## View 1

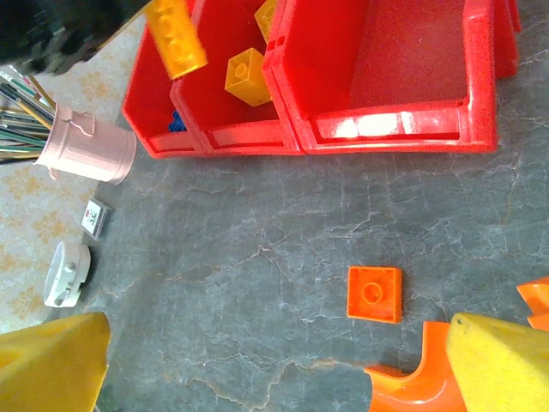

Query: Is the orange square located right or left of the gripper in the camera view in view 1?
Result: Right
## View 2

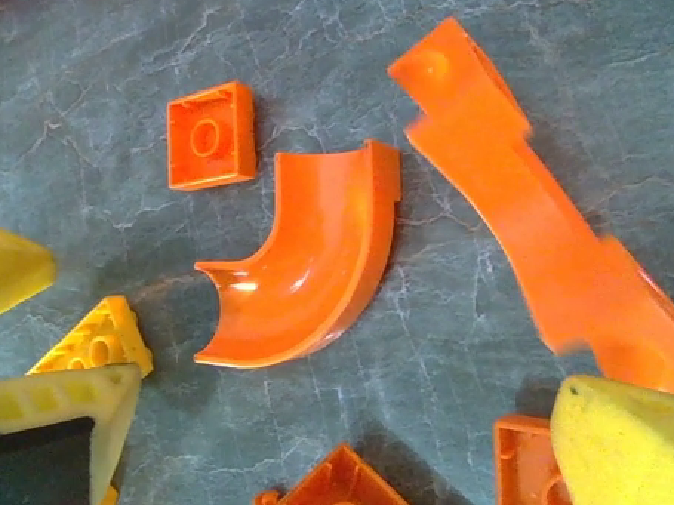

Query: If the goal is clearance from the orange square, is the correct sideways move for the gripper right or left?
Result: Right
